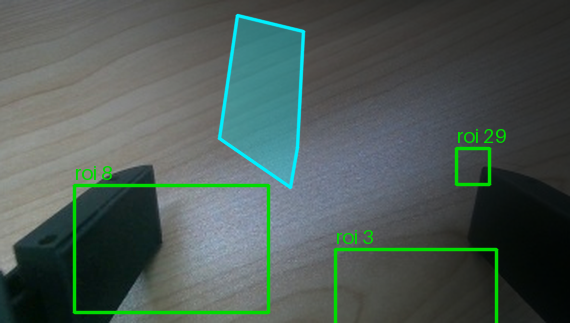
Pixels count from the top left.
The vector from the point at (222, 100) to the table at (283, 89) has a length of 3cm.
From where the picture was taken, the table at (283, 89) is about 15cm away.
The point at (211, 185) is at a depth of 13cm.
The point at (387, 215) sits 13cm from the camera.
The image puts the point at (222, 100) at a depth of 15cm.
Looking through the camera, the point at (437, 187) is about 13cm away.
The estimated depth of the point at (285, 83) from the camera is 16cm.
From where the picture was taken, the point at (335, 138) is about 14cm away.
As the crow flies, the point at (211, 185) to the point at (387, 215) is 7cm.
